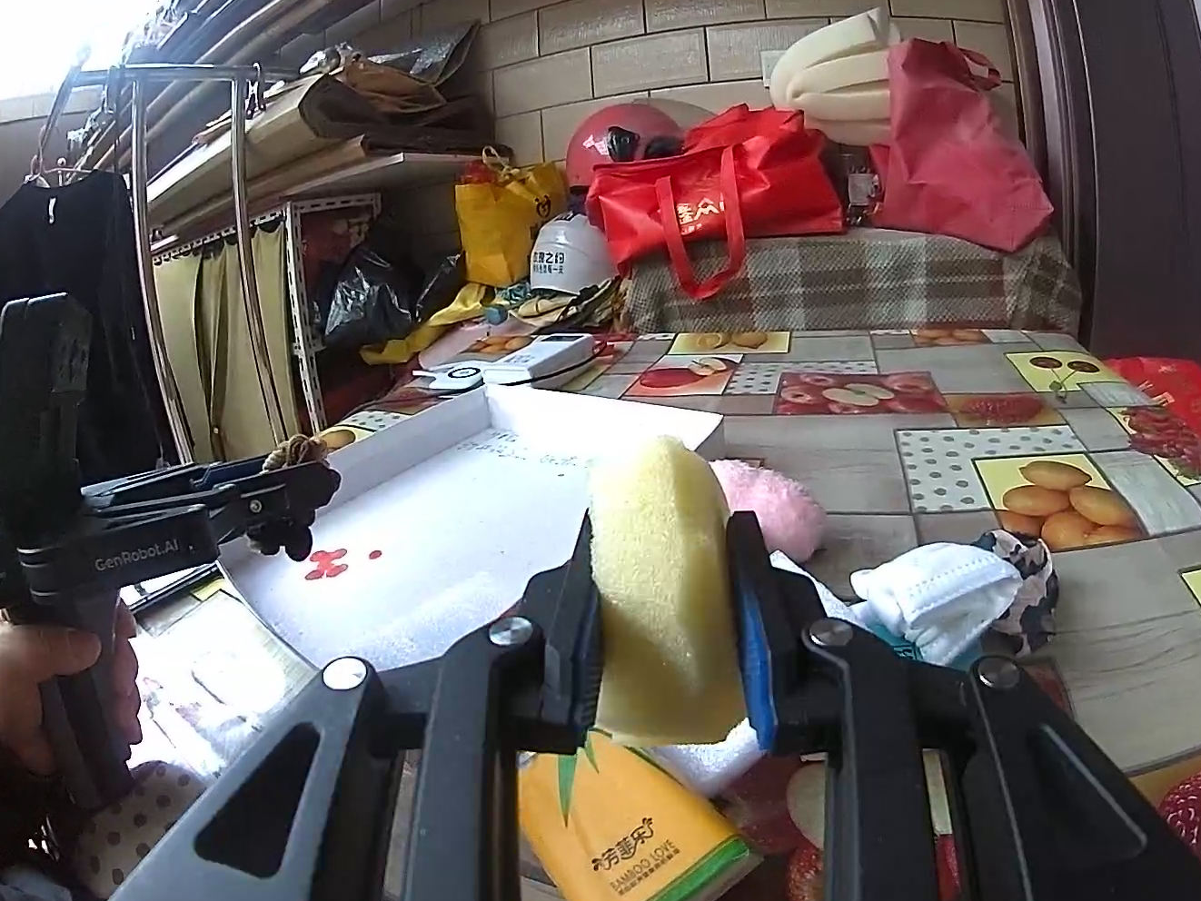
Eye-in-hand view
In reality, the yellow sponge is 0.9 inches wide.
The distance of the yellow sponge at column 658, row 505 from the red bag at column 749, row 161 is about 31.7 inches.
